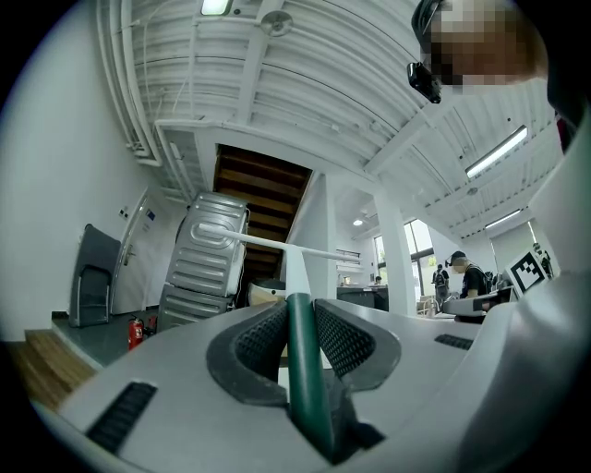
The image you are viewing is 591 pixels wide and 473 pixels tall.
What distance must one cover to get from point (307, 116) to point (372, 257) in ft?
15.613

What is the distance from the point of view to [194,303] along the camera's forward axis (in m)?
0.790

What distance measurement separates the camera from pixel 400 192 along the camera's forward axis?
7.002 ft

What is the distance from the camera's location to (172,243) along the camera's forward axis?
7.122ft

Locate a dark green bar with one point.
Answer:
[302,365]

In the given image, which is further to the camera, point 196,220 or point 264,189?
point 264,189

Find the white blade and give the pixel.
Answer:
(276, 247)

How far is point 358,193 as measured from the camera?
2951 millimetres

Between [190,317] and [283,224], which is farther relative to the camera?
[283,224]

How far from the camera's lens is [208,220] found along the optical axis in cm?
101.6

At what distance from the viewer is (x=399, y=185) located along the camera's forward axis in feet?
6.552

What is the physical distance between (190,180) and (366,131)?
2.550 m

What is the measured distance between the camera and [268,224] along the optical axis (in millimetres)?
2149

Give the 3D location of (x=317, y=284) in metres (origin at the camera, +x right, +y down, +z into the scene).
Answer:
(0.202, 0.487, 1.326)

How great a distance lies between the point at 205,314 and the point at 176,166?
190.4cm

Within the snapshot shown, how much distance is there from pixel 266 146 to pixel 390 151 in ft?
4.762

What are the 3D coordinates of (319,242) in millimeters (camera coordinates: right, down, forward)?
(247, 81, 1469)

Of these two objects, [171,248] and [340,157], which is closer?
[340,157]

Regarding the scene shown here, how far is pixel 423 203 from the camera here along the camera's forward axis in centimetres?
231.0
